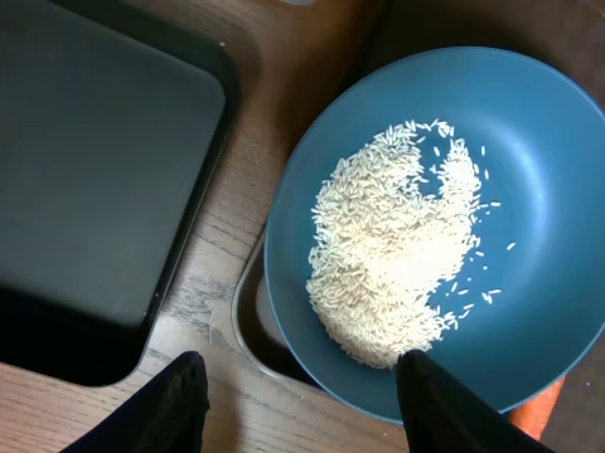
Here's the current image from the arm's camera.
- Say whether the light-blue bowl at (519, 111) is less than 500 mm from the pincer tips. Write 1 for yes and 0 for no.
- 1
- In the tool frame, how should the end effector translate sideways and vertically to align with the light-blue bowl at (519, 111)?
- 0.120 m to the right; 0.031 m up
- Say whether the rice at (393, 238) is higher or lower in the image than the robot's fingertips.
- higher
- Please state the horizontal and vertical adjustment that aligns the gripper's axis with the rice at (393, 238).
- 0.055 m to the right; 0.042 m down
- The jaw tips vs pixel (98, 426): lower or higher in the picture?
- higher
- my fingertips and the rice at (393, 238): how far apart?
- 0.163 m
